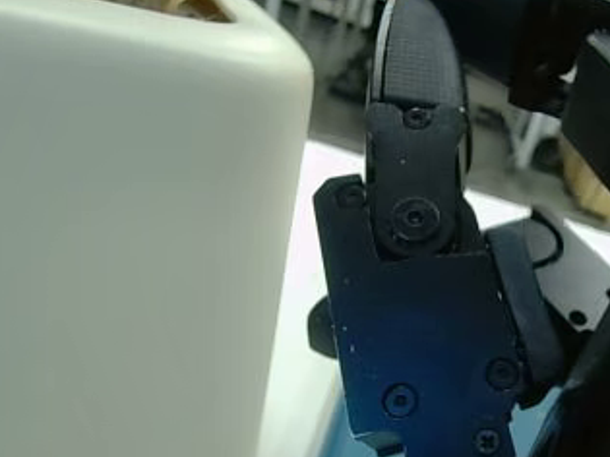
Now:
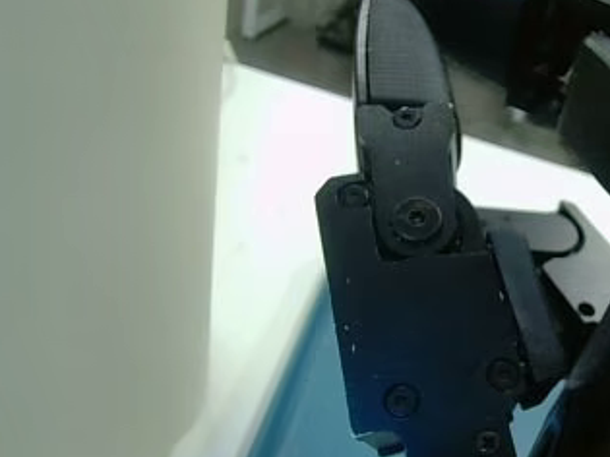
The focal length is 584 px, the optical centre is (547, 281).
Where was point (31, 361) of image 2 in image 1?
[117, 440]
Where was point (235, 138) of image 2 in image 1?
hidden
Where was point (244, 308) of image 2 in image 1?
[283, 372]
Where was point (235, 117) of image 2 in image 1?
hidden
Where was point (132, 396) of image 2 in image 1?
out of view
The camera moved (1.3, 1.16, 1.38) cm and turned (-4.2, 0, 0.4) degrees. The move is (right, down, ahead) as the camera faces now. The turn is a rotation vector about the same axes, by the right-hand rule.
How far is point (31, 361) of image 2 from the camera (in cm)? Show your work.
In image 1: (117, 440)
Lens distortion: small
Corrected for the turn = (117, 440) rotated by (4.2, 0, -0.4) degrees = (125, 398)
Disparity in x = 125 - 31 = 94 px
Pixels from centre = 125 - 547 = -422 px
Depth = (focal length · move right - pixels from centre · move ahead) / disparity = (584 · 1.3 - (-422) · 1.38) / 94 = (759.2 - (-582.36)) / 94 = 1341.56 / 94 = 14.3 cm
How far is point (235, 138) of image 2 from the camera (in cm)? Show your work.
In image 1: hidden, so can't triangulate
Depth ≈ 40.2 cm
